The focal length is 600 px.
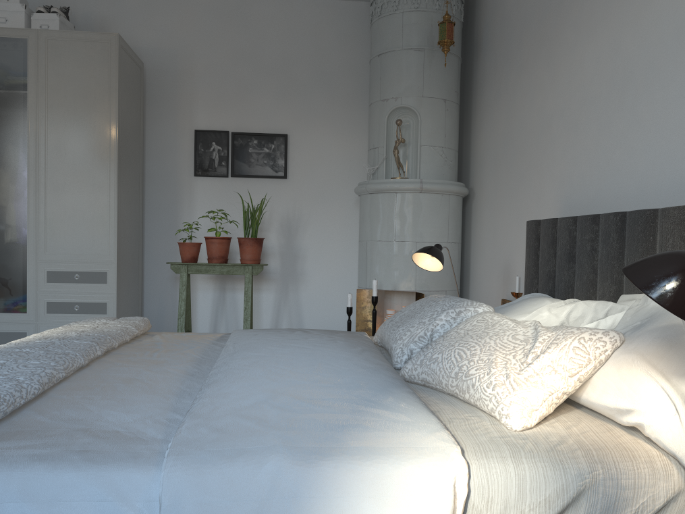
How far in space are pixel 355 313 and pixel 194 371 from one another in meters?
2.93

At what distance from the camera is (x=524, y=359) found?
4.60ft

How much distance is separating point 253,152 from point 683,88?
10.2 feet

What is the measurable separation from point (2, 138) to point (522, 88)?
17.4ft

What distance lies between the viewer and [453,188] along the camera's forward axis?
385cm

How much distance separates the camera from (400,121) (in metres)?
3.87

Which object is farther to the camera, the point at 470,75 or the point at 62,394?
the point at 470,75

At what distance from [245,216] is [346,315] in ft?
3.77

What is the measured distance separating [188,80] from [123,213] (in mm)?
1211

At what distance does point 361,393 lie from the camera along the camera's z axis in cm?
135

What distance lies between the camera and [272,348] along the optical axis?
1725 mm

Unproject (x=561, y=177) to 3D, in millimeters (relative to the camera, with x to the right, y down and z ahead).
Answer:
(1008, -364, 2765)

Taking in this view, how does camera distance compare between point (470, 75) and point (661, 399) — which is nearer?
point (661, 399)

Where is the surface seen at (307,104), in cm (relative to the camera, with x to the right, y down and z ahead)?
(-26, -115, 452)

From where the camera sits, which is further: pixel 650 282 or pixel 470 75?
pixel 470 75

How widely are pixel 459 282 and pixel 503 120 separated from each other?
1.11 m

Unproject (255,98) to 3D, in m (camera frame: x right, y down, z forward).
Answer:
(-0.65, -1.18, 4.49)

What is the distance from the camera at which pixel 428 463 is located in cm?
108

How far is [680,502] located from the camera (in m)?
1.11

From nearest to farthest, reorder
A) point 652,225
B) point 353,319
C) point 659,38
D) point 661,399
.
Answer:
point 661,399 < point 652,225 < point 659,38 < point 353,319

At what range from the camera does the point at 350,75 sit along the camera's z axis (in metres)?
4.54

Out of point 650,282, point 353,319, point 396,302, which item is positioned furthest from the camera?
point 353,319

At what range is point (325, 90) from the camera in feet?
14.8
